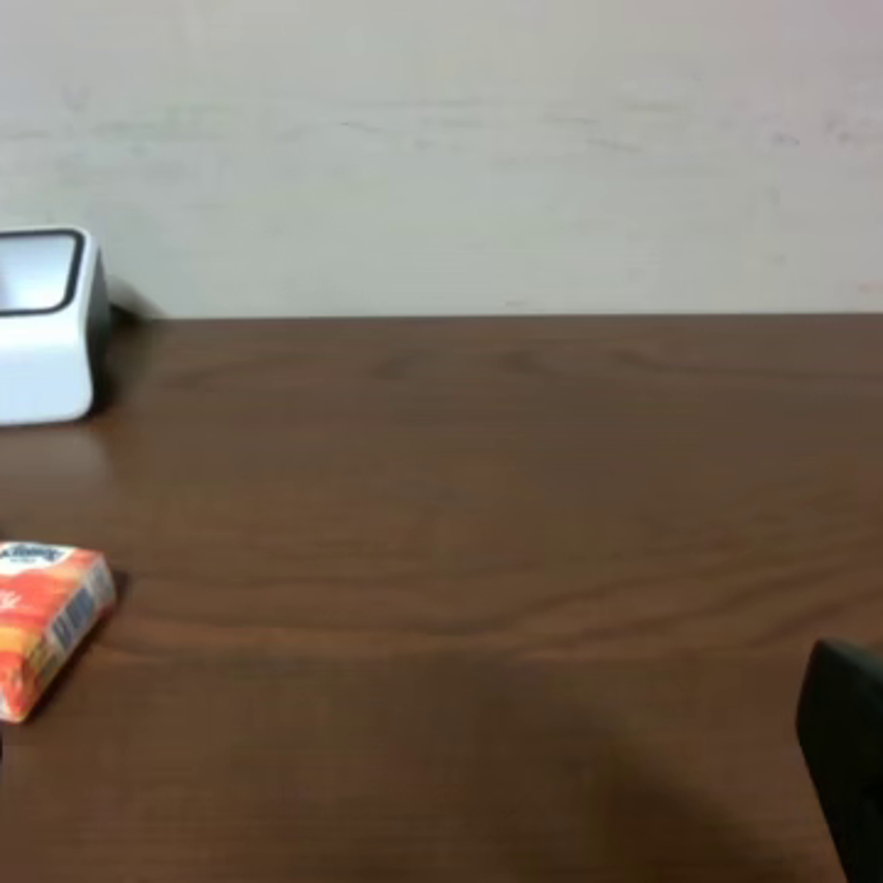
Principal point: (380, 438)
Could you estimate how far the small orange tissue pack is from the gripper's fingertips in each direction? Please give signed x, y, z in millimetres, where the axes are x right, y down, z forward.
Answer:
(-140, 36, 200)
